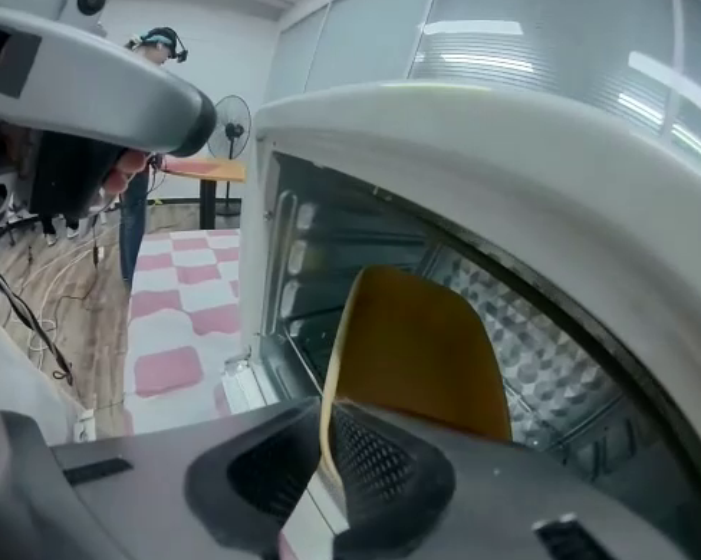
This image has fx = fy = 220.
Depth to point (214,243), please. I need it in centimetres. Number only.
46.0
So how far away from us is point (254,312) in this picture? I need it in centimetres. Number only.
18.5
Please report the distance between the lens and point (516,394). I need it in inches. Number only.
8.4
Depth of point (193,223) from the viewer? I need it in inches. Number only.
79.2
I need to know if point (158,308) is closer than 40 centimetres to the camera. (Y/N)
Y
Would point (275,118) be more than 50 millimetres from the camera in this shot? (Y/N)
Y
